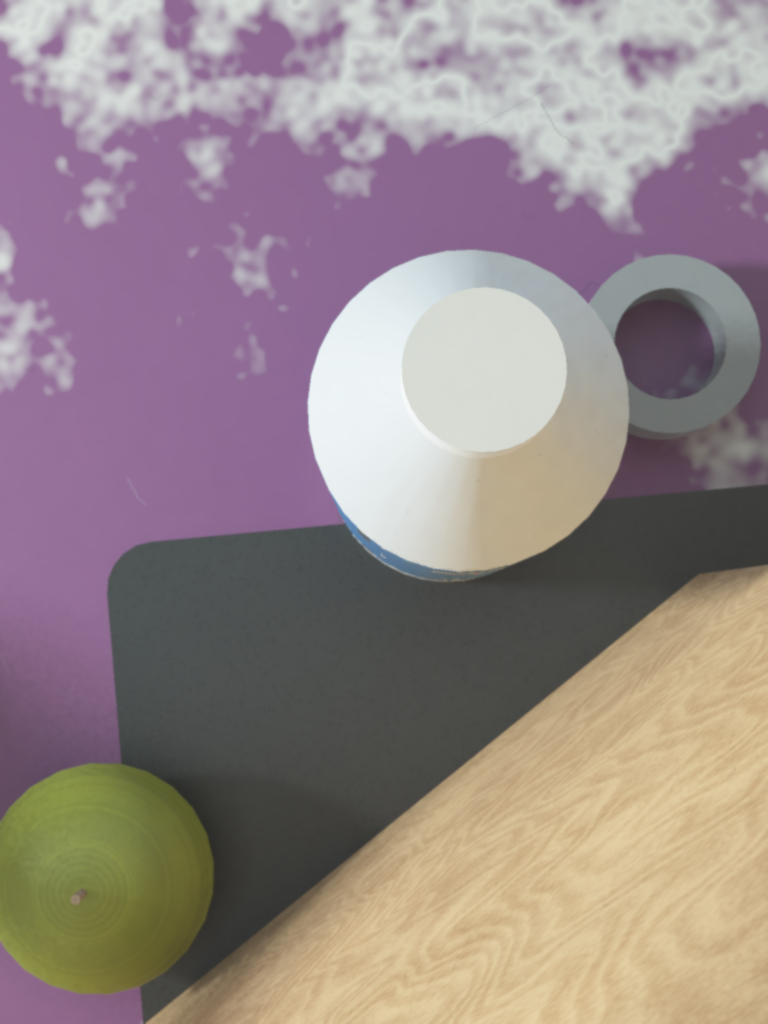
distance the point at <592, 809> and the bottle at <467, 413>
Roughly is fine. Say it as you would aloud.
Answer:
Seven centimetres
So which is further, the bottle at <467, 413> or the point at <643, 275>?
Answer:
The point at <643, 275>
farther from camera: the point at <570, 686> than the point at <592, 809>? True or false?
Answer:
True
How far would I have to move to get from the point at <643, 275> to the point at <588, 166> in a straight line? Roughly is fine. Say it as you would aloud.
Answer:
Four centimetres
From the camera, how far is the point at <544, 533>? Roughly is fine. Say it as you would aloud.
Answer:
Thirty-eight centimetres
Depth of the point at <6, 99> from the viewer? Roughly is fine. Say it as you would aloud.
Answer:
Fifty-three centimetres
